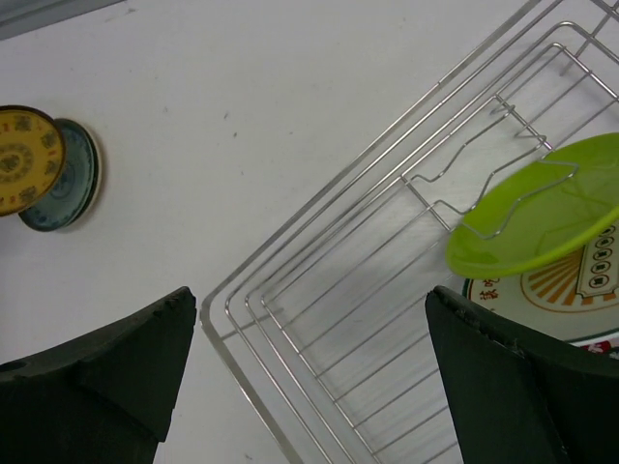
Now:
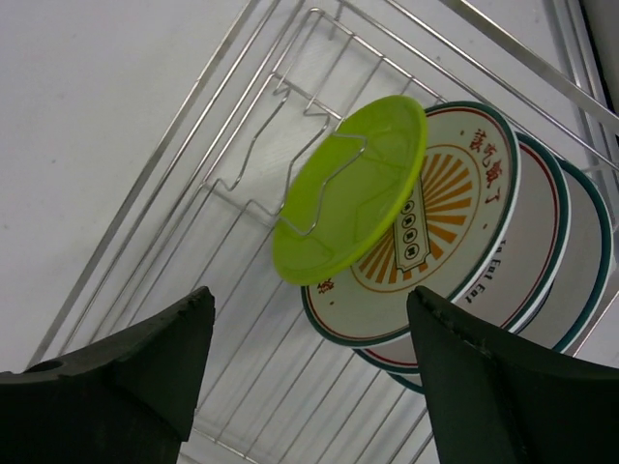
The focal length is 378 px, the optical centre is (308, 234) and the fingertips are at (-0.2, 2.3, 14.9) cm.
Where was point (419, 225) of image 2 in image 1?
[614, 260]
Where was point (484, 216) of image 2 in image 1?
out of view
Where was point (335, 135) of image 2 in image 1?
[541, 162]
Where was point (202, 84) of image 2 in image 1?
[429, 96]
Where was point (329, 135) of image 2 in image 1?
[535, 161]
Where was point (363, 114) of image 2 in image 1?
[579, 146]
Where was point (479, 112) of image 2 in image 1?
out of view
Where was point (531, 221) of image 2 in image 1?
out of view
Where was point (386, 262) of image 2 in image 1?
[564, 286]
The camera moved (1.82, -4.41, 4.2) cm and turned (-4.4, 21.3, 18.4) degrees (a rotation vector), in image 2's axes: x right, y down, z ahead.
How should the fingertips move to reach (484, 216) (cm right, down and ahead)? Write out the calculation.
Match in image 1: out of view, so can't triangulate
Depth ≈ 19.9 cm
Right of the camera = (x − centre x) × depth ÷ focal length = (484 − 308) × 19.9 ÷ 378 = 9.3 cm
Down from the camera = (y − centre y) × depth ÷ focal length = (216 − 234) × 19.9 ÷ 378 = -0.9 cm
From the fingertips = (right, down, depth) − fingertips = (9.3, -0.9, 19.9) − (-0.2, 2.3, 14.9) = (9.5, -3.2, 5.0) cm
Between the fingers? no
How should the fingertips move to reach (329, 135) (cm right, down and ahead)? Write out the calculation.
Match in image 1: (535, 161)
Lens distortion: small
Corrected for the turn = (535, 161) rotated by (4.4, -21.3, -18.4) degrees = (343, 101)
Disparity in y = 101 − 135 = -34 px
Pixels from centre = 101 − 234 = -133 px
Depth = (focal length × move down − pixels from centre × move ahead) ÷ disparity = (378 × (-4.41) − (-133) × 4.2) ÷ (-34) = (-1666.98 − (-558.6)) ÷ (-34) = -1108.38 ÷ (-34) = 32.6 cm
Right of the camera = (x − centre x) × depth ÷ focal length = (329 − 308) × 32.6 ÷ 378 = 1.8 cm
Down from the camera = (y − centre y) × depth ÷ focal length = (135 − 234) × 32.6 ÷ 378 = -8.5 cm
From the fingertips = (right, down, depth) − fingertips = (1.8, -8.5, 32.6) − (-0.2, 2.3, 14.9) = (2.0, -10.8, 17.7) cm
Between the fingers? no
